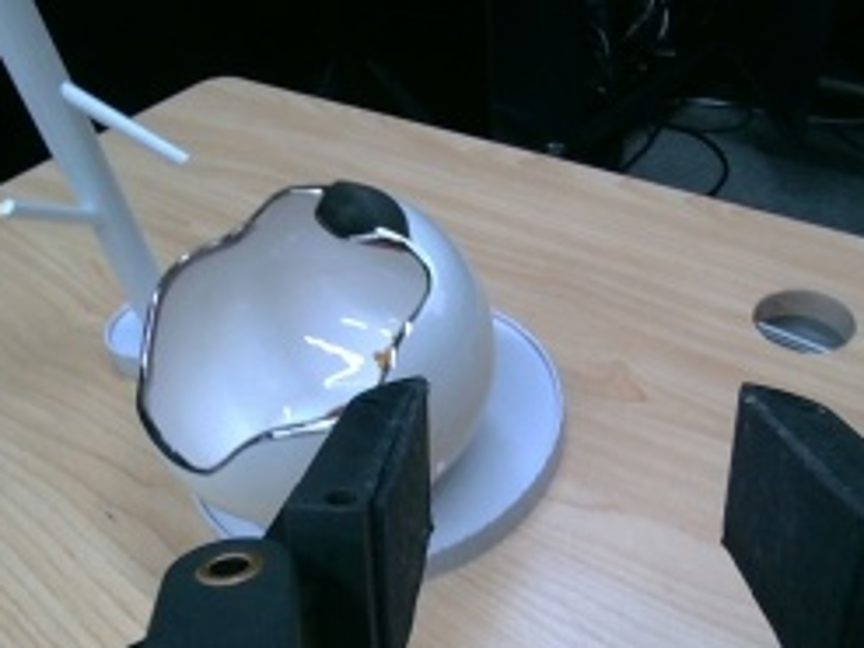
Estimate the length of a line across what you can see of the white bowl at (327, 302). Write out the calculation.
True size ≈ 13.4 cm
Edge pixels: (138, 396), (485, 299)
Size in pixels = √((485 - 138)² + (396 - 299)²) = 360 px
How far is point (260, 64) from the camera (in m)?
1.343
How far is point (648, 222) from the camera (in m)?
0.452
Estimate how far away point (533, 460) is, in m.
0.314
